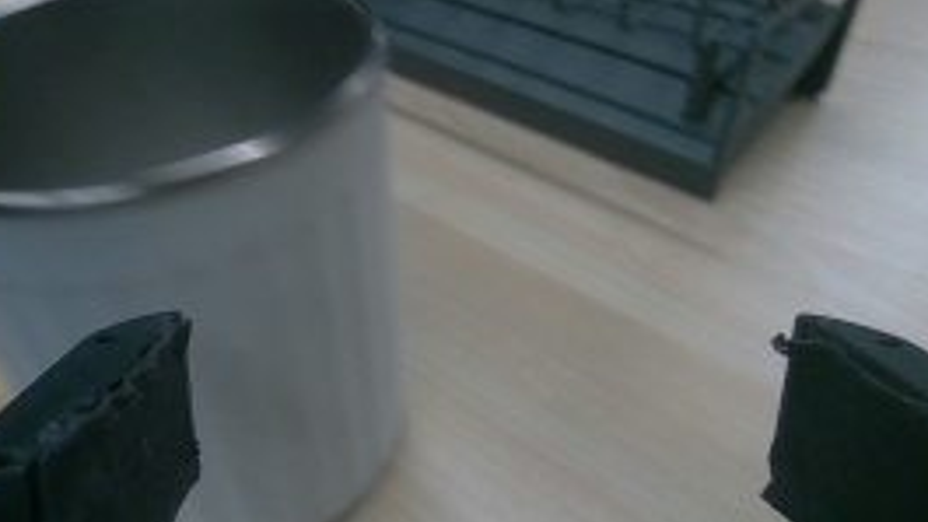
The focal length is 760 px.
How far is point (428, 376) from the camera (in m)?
0.210
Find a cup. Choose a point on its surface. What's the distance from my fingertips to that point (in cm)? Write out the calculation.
Where the fingertips would meet: pixel (472, 341), depth ≈ 11.2 cm
Cup: pixel (61, 215), depth ≈ 10.6 cm
Forward = object depth − fingertip depth = 10.6 − 11.2 = -0.6 cm
Right of the fingertips ≈ -5.8 cm
Down from the fingertips ≈ -1.8 cm
Total distance = √(forward² + right² + down²) = √((-0.6)² + (-5.8)² + (-1.8)²) = 6.1 cm
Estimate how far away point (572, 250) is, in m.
0.247
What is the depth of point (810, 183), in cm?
26.8
